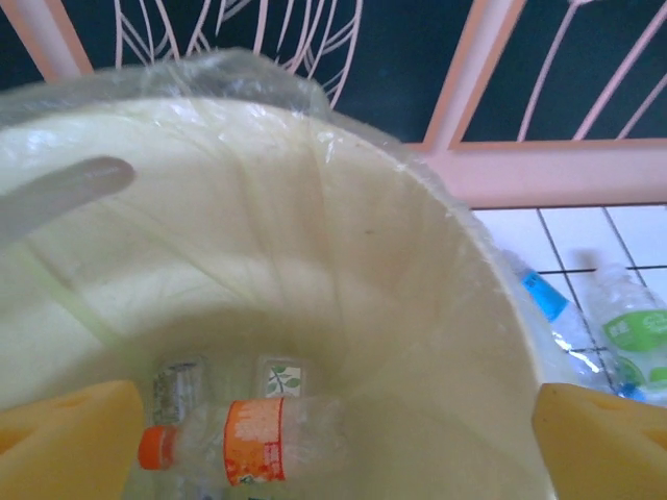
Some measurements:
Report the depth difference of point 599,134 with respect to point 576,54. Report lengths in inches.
around 3.8 in
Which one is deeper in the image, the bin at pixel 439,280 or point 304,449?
point 304,449
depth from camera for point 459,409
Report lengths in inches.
around 6.8 in
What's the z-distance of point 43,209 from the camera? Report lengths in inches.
around 8.1 in
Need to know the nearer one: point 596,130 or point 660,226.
point 596,130
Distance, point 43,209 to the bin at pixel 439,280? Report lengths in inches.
around 7.7 in
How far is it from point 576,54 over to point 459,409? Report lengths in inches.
around 14.3 in
